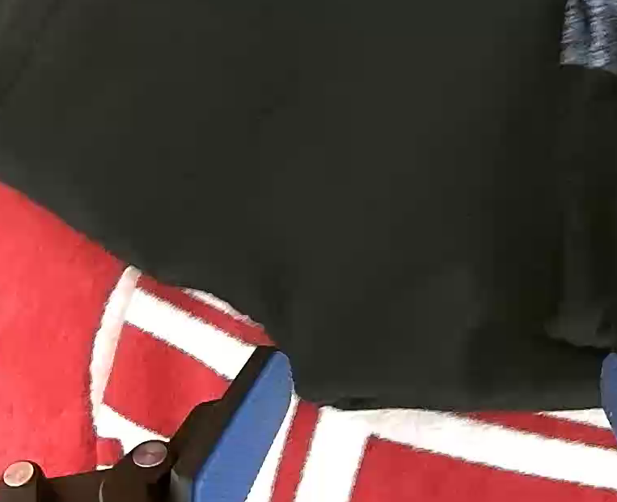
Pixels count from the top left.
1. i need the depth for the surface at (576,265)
Approximately 14.6 centimetres.
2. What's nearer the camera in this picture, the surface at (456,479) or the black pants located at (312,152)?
The surface at (456,479) is in front.
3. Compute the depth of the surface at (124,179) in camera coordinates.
It's 21.1 centimetres away.
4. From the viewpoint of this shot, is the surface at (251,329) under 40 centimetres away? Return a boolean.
true
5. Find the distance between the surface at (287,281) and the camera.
Its depth is about 18.9 centimetres.
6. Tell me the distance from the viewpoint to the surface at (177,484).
Close to 7.6 centimetres.
